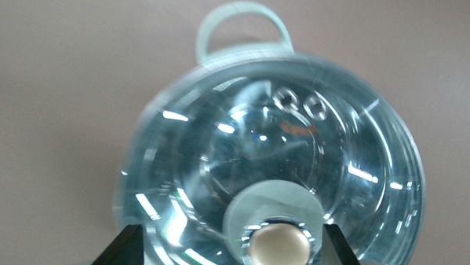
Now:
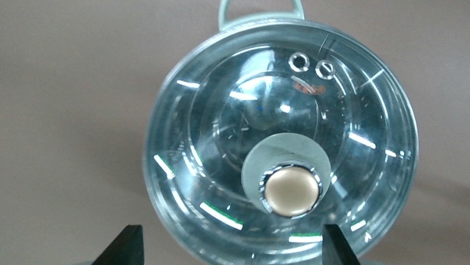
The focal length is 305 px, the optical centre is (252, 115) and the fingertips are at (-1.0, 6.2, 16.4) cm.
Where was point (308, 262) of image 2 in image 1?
out of view
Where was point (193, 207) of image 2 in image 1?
[177, 256]
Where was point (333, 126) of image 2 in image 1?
[331, 160]
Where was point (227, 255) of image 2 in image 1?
out of view
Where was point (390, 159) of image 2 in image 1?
[396, 191]
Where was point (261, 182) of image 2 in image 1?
[246, 237]
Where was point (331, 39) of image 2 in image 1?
[323, 72]
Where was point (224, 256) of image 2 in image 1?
out of view
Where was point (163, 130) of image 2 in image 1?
[145, 167]
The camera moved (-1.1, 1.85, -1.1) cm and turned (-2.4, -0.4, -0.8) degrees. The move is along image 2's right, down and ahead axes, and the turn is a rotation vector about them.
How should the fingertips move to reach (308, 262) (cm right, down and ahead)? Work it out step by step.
Same point in image 1: out of view, so can't triangulate
Estimated depth ≈ 29.6 cm
Right of the camera = (x - centre x) * depth / focal length = (308 - 252) * 29.6 / 305 = 5.4 cm
Down from the camera = (y - centre y) * depth / focal length = (262 - 115) * 29.6 / 305 = 14.3 cm
From the fingertips = (right, down, depth) - fingertips = (5.4, 14.3, 29.6) - (-1.0, 6.2, 16.4) = (6.4, 8.1, 13.2) cm
Would closing now pinch that exact spot? no
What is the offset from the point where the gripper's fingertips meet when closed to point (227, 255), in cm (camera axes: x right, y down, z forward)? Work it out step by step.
Same point in image 1: out of view, so can't triangulate
Estimated depth ≈ 30.0 cm
Right of the camera = (x - centre x) * depth / focal length = (227 - 252) * 30.0 / 305 = -2.5 cm
Down from the camera = (y - centre y) * depth / focal length = (255 - 115) * 30.0 / 305 = 13.8 cm
From the fingertips = (right, down, depth) - fingertips = (-2.5, 13.8, 30.0) - (-1.0, 6.2, 16.4) = (-1.5, 7.6, 13.6) cm
Would closing now pinch that exact spot? no
